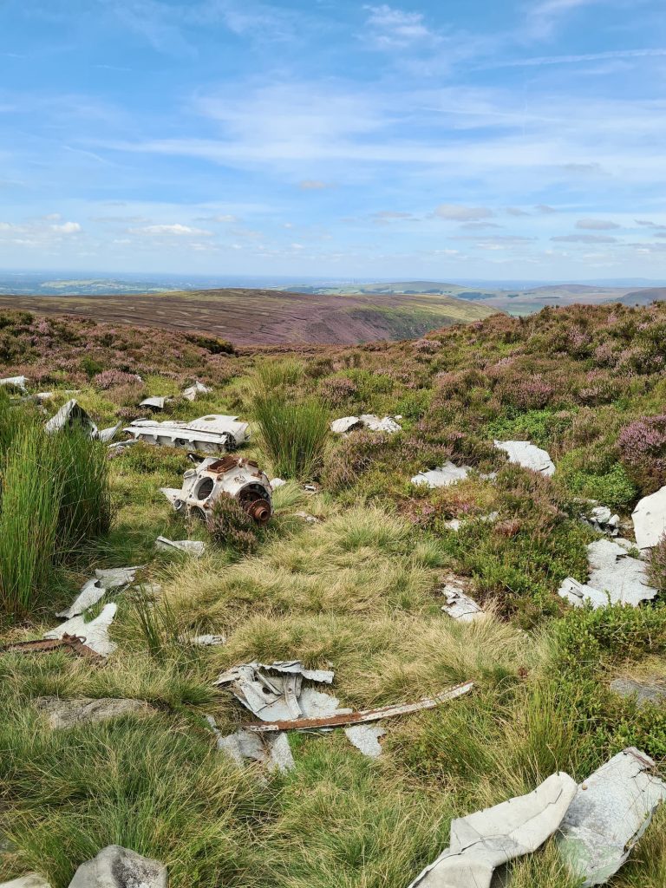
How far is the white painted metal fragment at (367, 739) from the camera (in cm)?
337.9
